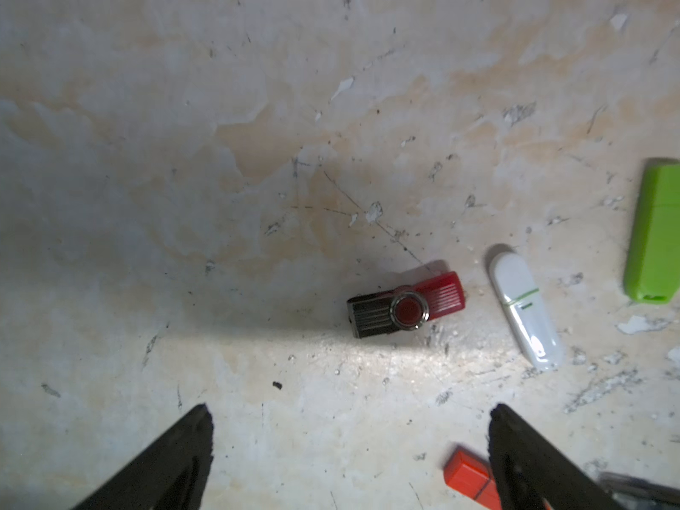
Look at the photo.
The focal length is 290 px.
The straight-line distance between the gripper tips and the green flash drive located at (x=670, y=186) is 15.9 cm.
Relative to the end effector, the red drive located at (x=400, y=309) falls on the right.
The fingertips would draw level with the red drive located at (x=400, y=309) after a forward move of 4.7 cm.
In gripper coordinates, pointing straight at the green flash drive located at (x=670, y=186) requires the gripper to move up.
